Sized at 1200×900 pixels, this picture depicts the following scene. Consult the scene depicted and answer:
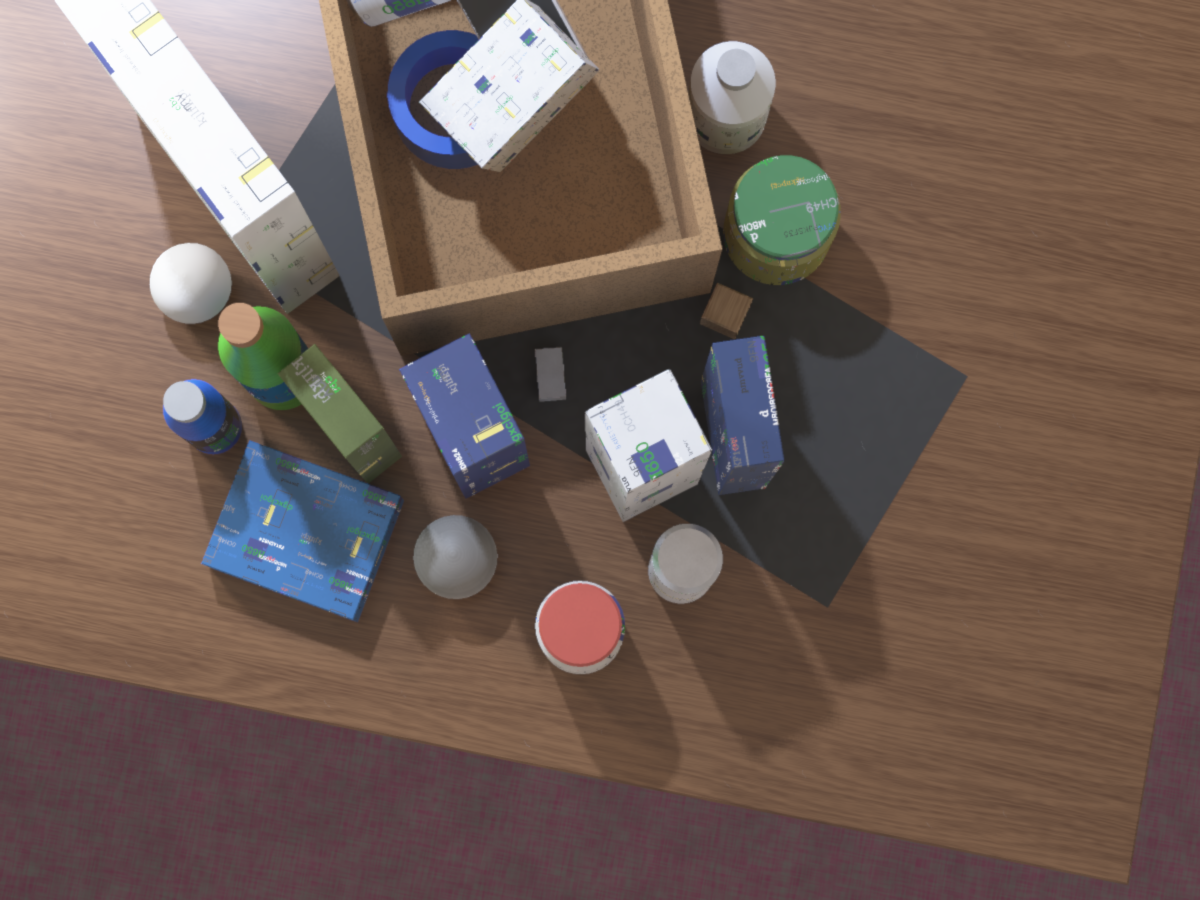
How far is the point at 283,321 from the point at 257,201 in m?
0.156

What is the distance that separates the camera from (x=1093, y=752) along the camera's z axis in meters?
1.838

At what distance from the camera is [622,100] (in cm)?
190.0

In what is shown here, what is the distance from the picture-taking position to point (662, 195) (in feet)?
6.201

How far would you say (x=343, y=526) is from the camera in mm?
1819

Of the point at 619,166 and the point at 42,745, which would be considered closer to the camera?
the point at 619,166

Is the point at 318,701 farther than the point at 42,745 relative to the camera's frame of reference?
No

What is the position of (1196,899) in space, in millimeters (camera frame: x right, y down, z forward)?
(699, 527, 2675)

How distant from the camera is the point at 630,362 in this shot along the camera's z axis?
1.876m

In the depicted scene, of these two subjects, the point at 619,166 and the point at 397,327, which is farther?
the point at 619,166

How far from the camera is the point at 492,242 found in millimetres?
1885

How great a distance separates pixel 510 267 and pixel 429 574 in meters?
0.269

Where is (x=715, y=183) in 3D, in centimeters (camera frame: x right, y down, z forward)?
(9.6, -22.1, 189.5)

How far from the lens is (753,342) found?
1.689 m

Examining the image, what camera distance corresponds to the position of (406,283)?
188.0 cm

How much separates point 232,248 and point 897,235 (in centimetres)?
55.0

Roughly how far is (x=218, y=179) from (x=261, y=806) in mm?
1254

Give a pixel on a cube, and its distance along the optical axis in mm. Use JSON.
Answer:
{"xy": [726, 311], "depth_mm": 1849}
